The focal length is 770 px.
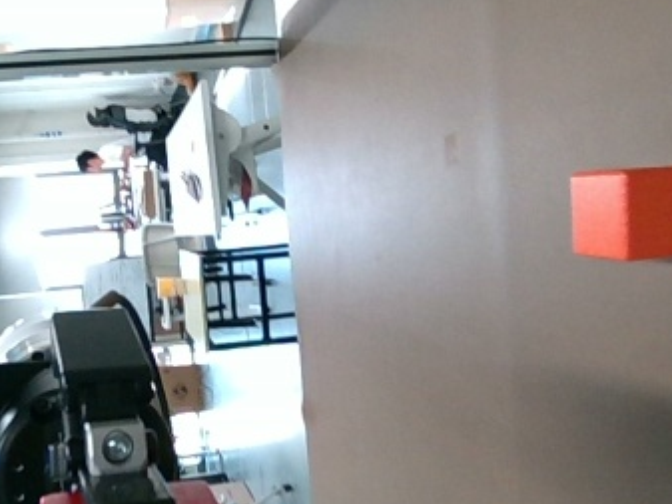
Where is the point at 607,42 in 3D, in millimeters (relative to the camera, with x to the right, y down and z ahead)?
(173, -136, 528)

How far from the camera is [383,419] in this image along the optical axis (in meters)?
1.01

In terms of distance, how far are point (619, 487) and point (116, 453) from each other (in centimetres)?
43.8

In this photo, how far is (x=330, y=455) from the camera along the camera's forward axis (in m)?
1.30

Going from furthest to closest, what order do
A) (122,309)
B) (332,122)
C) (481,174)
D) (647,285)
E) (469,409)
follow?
(332,122) → (469,409) → (481,174) → (647,285) → (122,309)

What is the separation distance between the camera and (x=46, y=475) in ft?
0.97

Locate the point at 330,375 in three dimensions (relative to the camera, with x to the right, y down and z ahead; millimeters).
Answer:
(-13, 200, 1259)

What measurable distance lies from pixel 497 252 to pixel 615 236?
0.782ft

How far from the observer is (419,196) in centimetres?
84.5

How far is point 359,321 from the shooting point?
108.2 cm

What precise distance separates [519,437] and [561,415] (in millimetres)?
72

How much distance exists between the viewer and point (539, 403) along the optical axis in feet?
2.11

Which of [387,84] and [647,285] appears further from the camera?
[387,84]

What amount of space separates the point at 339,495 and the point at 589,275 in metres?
0.79

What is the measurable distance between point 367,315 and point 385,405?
0.391ft

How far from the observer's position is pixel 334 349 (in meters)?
1.22

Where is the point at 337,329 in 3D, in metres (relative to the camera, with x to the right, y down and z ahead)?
(0.000, 0.118, 1.186)

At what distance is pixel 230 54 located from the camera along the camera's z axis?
55.13 inches

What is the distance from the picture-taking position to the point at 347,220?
1098mm

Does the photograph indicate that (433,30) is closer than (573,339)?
No

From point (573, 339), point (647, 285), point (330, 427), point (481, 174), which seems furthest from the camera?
point (330, 427)

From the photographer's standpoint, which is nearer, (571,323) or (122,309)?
(122,309)

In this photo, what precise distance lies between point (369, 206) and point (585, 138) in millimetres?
468
